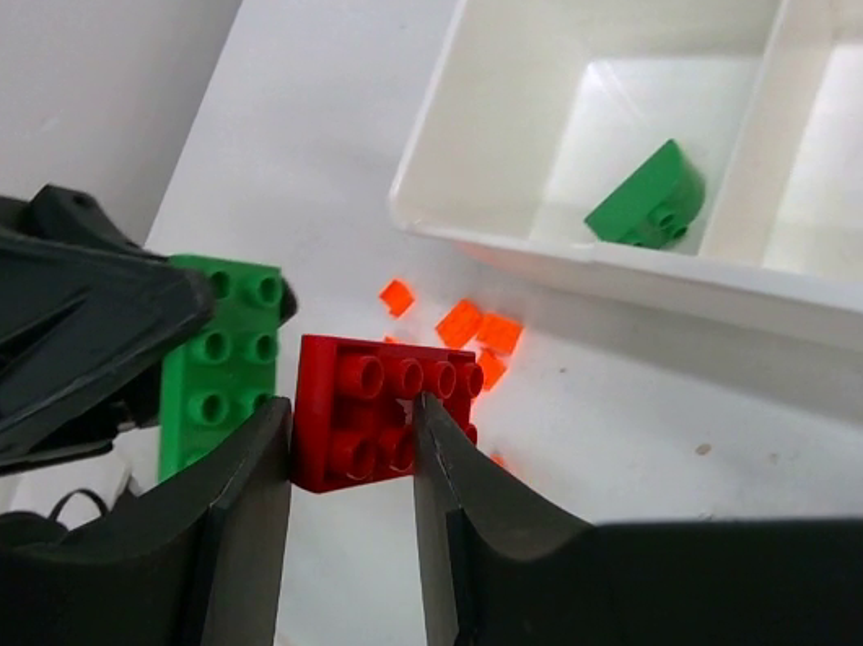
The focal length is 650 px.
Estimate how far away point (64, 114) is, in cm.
61.3
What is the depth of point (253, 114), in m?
0.549
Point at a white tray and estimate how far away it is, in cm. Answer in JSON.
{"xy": [598, 44], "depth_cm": 31.9}
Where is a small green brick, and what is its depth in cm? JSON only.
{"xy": [650, 213], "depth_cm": 25.8}
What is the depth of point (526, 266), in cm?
26.4
